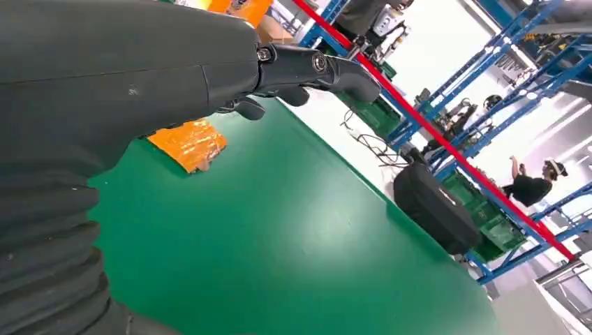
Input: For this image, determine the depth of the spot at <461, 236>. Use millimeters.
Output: Approx. 818 mm.
